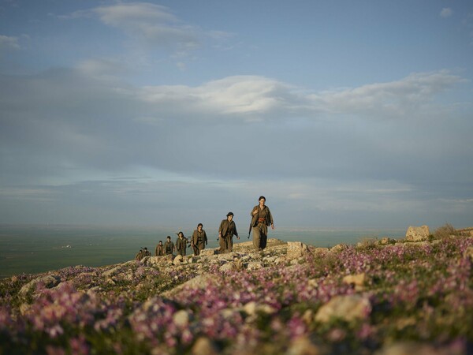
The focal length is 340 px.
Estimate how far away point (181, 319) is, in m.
4.48
